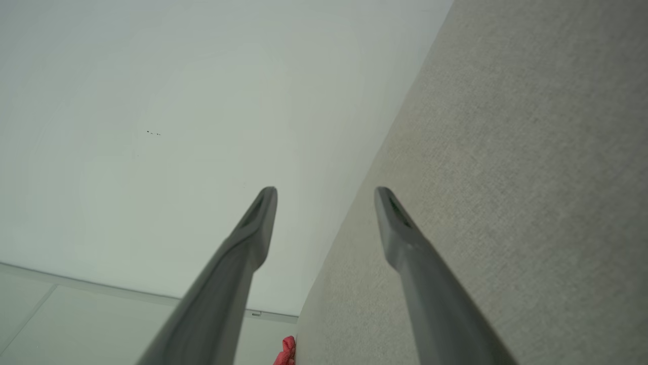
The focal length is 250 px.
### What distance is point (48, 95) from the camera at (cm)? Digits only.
60.2

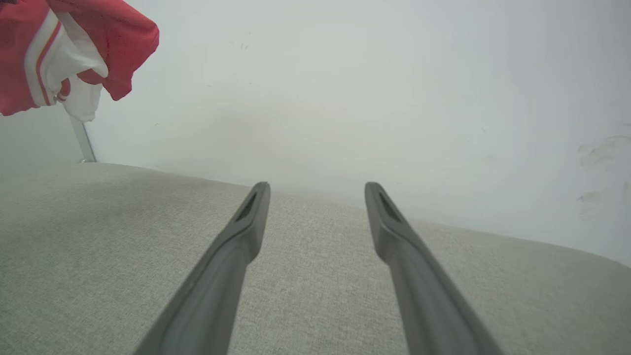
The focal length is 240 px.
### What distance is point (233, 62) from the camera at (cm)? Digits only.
56.5

